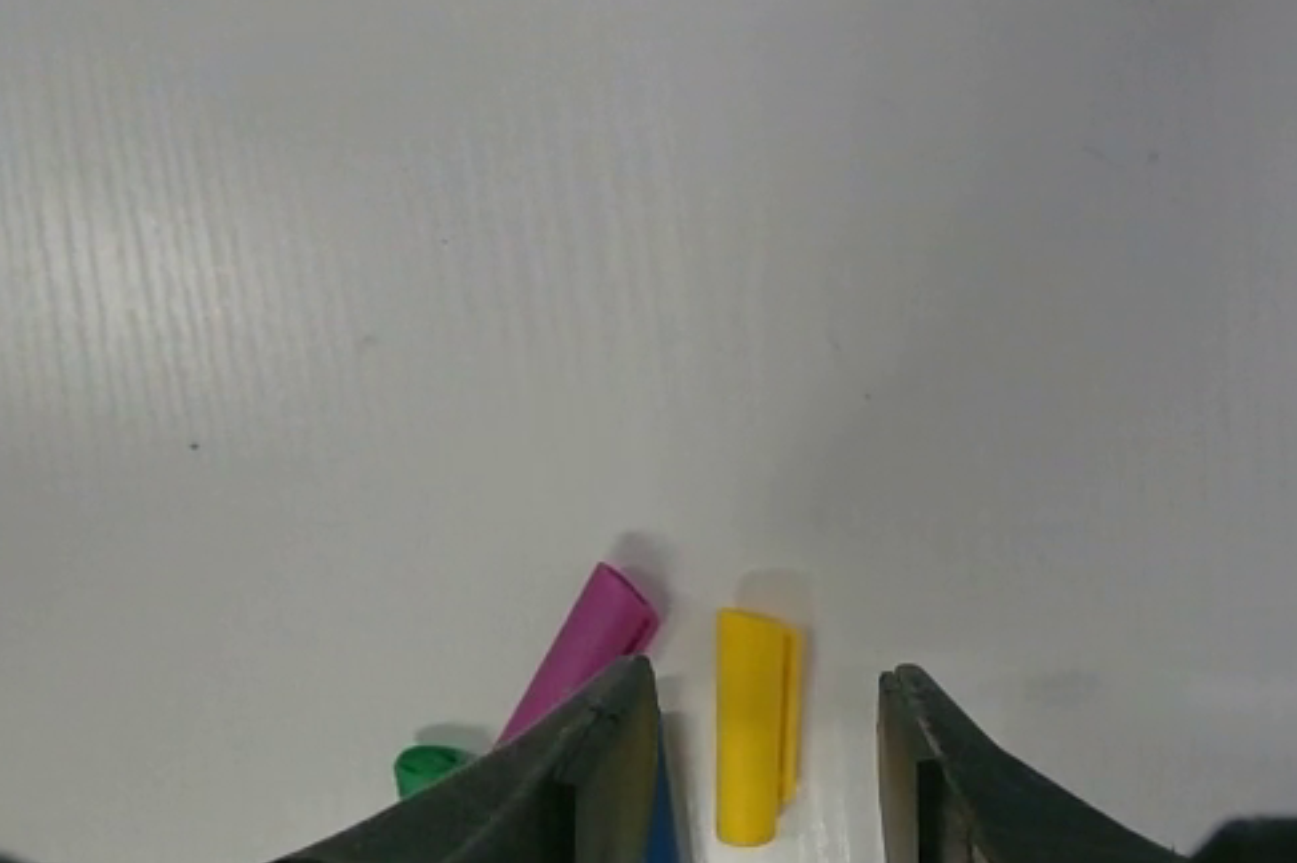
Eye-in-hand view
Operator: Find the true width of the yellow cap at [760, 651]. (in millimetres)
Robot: Around 15 mm
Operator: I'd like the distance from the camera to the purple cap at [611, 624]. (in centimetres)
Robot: Around 18.1 cm
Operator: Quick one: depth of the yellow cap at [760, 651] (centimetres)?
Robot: Around 18.2 cm
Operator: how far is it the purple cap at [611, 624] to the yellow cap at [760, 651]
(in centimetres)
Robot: Around 2.6 cm
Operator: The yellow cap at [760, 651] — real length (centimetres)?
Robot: Around 4.1 cm
